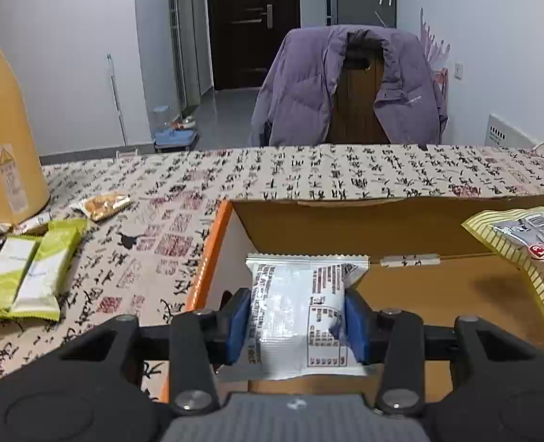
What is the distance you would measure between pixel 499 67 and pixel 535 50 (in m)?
0.269

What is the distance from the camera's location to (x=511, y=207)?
271 mm

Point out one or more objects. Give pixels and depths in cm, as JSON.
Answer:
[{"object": "purple jacket", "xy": [306, 83], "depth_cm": 100.4}, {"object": "patterned tablecloth", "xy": [348, 173], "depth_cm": 47.8}, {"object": "open cardboard box", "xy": [395, 225], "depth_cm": 29.0}, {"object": "white snack packet", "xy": [301, 311], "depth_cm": 13.5}]

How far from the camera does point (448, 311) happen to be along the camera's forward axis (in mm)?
253

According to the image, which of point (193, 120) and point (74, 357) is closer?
point (74, 357)

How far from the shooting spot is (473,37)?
132.6cm

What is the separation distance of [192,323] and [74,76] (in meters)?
2.918

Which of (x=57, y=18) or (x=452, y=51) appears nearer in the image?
(x=452, y=51)

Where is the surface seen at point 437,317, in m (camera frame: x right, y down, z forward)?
(0.128, 0.077, 0.249)

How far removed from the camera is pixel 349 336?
0.122 meters

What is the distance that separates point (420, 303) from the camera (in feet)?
0.865

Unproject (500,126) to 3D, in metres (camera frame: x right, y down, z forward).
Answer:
(0.936, -0.388, 1.201)

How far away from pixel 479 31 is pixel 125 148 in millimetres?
2546

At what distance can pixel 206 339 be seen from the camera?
9.8 centimetres

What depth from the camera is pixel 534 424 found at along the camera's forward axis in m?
0.041

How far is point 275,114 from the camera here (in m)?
1.064

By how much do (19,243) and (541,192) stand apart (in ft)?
2.248

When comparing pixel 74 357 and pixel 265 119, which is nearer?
pixel 74 357
